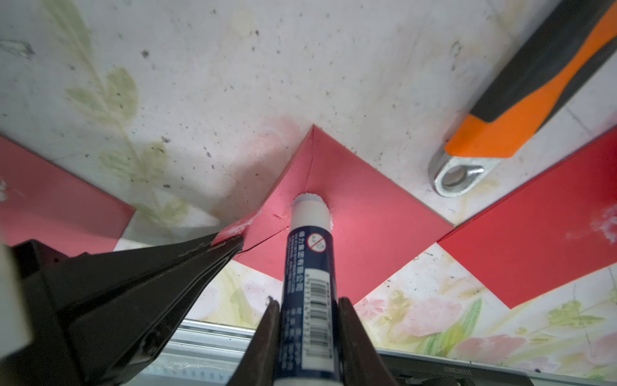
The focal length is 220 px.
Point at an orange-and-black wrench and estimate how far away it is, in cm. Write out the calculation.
Position in the image: (534, 100)
Opposite edges: (501, 72), (549, 119)
Size in the image = √((549 - 501)² + (119 - 72)²) = 67 px
Real size ≈ 2.7 cm
Distance from the camera = focal length · real size / size in the image = 220 · 2.7 / 67 = 8.9 cm
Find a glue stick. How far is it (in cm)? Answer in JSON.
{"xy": [308, 254], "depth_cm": 9.5}
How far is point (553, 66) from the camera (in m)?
0.080
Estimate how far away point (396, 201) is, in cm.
12.9
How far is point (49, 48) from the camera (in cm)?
9.4
